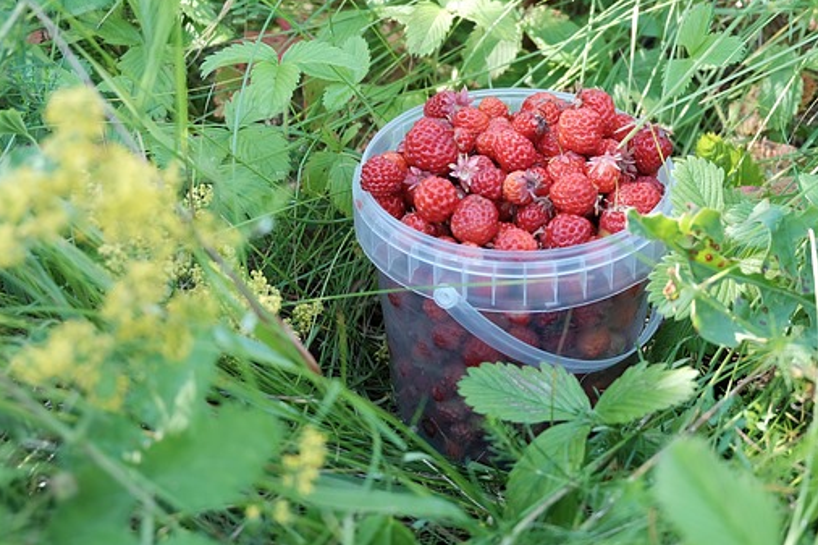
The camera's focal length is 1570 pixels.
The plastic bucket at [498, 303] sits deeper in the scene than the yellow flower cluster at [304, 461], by sixteen centimetres.
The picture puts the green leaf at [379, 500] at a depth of forty-nine centimetres.
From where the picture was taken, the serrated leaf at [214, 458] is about forty-six centimetres away.
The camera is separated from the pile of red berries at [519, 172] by sixty-six centimetres.
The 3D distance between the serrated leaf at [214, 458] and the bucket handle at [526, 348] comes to twenty-one centimetres.
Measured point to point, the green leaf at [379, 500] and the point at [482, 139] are twenty-two centimetres apart.
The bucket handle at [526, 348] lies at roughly sixty-four centimetres from the camera.
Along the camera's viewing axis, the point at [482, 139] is sixty-seven centimetres out.
